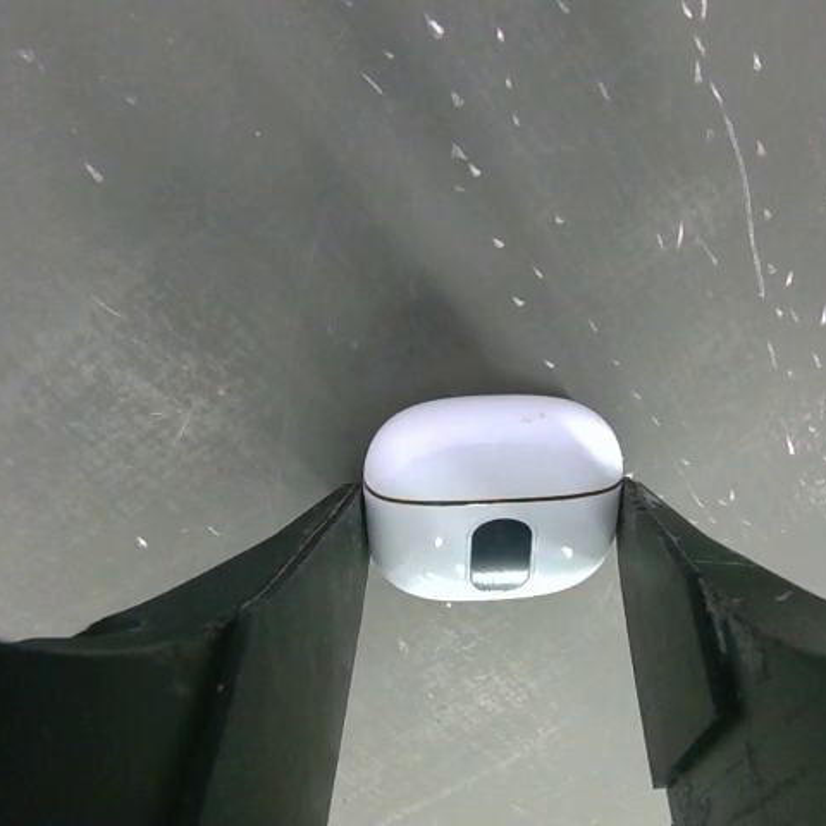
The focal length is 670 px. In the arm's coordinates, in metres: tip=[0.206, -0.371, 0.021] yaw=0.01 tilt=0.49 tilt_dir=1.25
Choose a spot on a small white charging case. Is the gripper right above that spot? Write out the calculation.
Small white charging case: at (491, 491)
Where the gripper would land: (491, 500)
Gap right in the picture ≈ -0.002 m
Gap up in the picture ≈ 0.011 m
Picture right, in the arm's axes = (cos(yaw), sin(yaw)) = (cos(0.01), sin(0.01)) = (1.000, 0.010)
Picture up, in the arm's axes = (-sin(yaw), cos(yaw)) = (-0.010, 1.000)
Move = gap right * picture right + gap up * picture up = -0.002 * (1.000, 0.010) + 0.011 * (-0.010, 1.000) = (-0.002, 0.011) m
Target = tip + move = (0.206, -0.371) + (-0.002, 0.011) = (0.204, -0.360) m
Length of the move = sqrt((-0.002)^2 + 0.011^2) = 0.011 m
Lined up (within 0.02 m)? 0.011 < 0.02, so yes
